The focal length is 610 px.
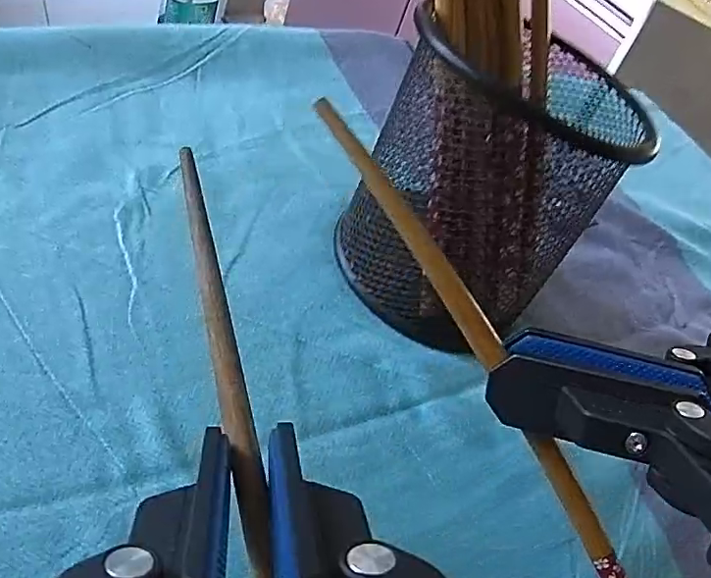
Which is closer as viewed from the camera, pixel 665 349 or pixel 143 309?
pixel 143 309

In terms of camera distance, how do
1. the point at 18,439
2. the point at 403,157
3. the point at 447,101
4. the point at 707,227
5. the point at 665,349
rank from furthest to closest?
the point at 707,227 → the point at 665,349 → the point at 403,157 → the point at 447,101 → the point at 18,439

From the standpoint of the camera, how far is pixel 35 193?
190mm

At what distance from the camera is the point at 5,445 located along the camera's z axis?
133 millimetres

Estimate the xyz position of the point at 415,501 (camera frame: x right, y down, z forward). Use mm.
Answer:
(19, 62, 169)

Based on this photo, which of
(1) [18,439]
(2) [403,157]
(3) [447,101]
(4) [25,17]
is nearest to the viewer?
(1) [18,439]

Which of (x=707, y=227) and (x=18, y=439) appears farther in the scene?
(x=707, y=227)

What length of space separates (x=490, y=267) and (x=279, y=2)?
4.916 feet

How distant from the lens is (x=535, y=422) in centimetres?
13.5

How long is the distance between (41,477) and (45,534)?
0.02 m

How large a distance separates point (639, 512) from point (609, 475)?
0.064 feet

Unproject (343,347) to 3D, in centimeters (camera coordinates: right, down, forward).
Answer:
(-0.4, 1.9, 19.7)

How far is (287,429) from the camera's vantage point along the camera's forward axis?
0.12 m

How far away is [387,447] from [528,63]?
141mm

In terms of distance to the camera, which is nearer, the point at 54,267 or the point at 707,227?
the point at 54,267

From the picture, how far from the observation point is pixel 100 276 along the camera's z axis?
0.588 feet

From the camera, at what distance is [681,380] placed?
0.446ft

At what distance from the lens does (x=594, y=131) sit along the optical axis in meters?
0.20

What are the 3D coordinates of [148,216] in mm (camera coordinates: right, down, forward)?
(-72, -26, 203)

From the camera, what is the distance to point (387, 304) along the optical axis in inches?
8.22

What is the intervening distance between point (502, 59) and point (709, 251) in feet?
0.82

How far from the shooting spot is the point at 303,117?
0.909 ft

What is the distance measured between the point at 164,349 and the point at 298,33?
8.62 inches
